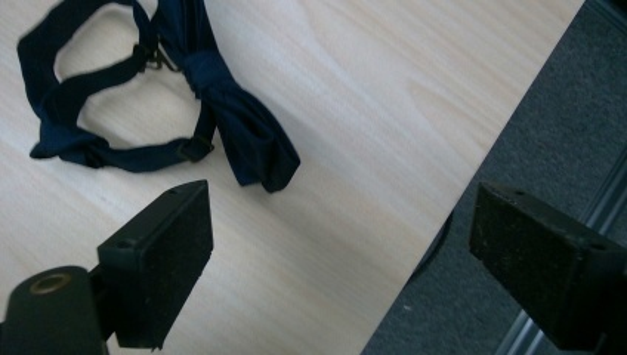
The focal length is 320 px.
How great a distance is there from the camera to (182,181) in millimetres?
163

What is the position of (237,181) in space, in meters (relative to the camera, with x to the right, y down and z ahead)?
(-0.039, 0.002, 0.165)

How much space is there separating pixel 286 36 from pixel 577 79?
1.107m

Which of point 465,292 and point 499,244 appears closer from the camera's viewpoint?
point 499,244

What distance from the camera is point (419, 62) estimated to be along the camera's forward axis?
0.591 ft

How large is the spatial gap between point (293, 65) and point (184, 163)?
7.7cm

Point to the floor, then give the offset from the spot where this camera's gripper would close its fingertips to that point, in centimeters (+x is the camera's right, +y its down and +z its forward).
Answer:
[546, 126], offset (65.6, -15.1, 79.7)

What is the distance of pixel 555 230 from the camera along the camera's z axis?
0.213ft

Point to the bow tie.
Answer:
[222, 95]

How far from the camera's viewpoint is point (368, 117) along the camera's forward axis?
0.175 m

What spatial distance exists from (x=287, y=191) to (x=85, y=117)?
0.355 ft

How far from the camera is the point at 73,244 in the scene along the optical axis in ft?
0.508

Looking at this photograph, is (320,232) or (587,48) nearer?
(320,232)

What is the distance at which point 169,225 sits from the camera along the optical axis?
7.0 cm

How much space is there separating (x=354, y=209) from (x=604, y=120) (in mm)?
1135

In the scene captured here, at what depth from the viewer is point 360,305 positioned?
0.166 metres

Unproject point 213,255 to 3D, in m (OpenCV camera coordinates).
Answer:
(-0.050, 0.039, 0.161)

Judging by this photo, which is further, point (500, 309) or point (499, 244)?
point (500, 309)

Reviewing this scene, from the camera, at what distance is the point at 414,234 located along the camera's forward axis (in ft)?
0.566
